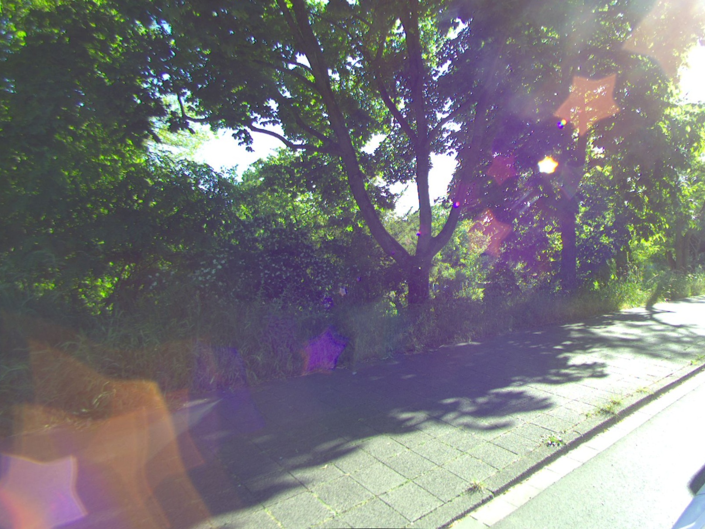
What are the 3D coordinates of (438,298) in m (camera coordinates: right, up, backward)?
(1.78, -0.67, -8.98)

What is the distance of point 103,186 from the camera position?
22.7 feet

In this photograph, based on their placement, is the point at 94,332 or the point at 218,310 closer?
the point at 94,332

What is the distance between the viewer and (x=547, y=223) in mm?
15179

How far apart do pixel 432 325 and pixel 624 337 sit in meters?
3.39

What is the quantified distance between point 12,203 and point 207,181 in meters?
5.57

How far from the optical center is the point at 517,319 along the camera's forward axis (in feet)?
26.8

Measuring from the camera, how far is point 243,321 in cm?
534

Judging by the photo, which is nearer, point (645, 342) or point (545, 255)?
point (645, 342)

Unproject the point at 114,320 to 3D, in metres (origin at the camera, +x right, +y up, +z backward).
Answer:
(-2.66, -0.60, -5.05)

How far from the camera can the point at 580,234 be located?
48.5 feet

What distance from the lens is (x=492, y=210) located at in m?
12.2

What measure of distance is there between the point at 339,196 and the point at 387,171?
1869 millimetres

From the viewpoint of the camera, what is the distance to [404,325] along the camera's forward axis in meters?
6.65

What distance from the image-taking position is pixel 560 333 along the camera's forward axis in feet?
24.8

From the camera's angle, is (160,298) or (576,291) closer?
(160,298)

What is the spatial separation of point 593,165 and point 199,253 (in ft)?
39.4

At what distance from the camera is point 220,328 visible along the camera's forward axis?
18.5ft

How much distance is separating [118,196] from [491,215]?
9824 mm

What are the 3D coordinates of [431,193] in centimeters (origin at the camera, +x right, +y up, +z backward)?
(178, 155, -980)

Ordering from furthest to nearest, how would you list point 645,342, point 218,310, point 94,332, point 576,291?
point 576,291
point 645,342
point 218,310
point 94,332

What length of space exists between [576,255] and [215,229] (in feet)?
33.9

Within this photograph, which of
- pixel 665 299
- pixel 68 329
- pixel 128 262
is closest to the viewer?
pixel 68 329
